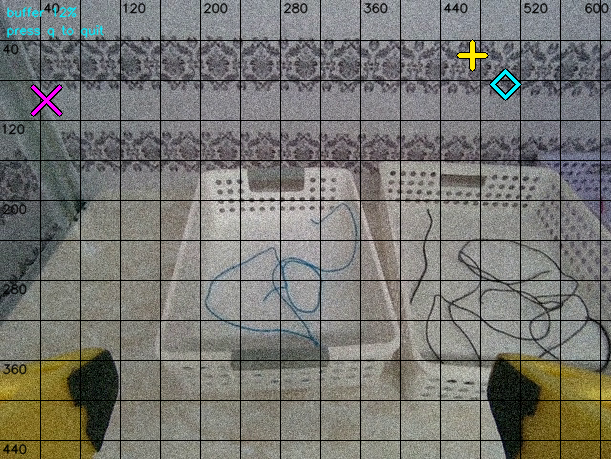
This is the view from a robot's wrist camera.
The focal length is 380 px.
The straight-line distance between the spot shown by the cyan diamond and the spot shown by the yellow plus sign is 2.6 inches.
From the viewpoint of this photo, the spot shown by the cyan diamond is 20.6 inches away.
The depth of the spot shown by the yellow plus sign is 19.7 inches.
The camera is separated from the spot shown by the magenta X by 21.1 inches.
